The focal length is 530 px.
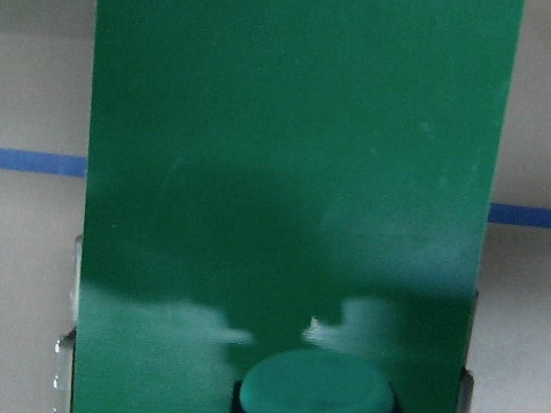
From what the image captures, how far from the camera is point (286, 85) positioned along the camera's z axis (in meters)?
0.186

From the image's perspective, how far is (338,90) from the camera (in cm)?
18.7

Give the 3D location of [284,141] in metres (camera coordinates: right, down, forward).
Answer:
(0.003, -0.023, 0.188)

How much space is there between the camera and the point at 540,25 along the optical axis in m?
0.261

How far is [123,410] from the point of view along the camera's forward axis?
0.652ft

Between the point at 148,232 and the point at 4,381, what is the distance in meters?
0.153

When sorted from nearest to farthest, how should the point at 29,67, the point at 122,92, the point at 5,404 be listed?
the point at 122,92 → the point at 29,67 → the point at 5,404

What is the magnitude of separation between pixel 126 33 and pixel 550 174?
21.6cm

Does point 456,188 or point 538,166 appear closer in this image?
point 456,188

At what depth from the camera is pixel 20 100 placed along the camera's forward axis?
0.257 metres

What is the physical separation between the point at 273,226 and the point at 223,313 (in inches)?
1.48

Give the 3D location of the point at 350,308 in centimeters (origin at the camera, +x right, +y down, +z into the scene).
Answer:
(2.8, 3.8, 19.8)

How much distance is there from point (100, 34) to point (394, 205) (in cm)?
11.8

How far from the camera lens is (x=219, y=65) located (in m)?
0.184

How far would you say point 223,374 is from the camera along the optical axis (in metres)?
0.199

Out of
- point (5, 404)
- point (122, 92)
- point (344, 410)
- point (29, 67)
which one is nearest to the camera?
point (344, 410)

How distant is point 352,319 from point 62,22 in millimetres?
191

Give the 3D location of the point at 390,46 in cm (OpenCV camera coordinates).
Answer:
(4.0, -5.6, 18.6)

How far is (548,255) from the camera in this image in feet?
0.911

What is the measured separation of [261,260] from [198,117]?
5.6 cm

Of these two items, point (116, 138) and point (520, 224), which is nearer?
point (116, 138)

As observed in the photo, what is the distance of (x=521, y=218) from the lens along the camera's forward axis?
27.4 cm

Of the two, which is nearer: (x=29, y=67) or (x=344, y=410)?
(x=344, y=410)
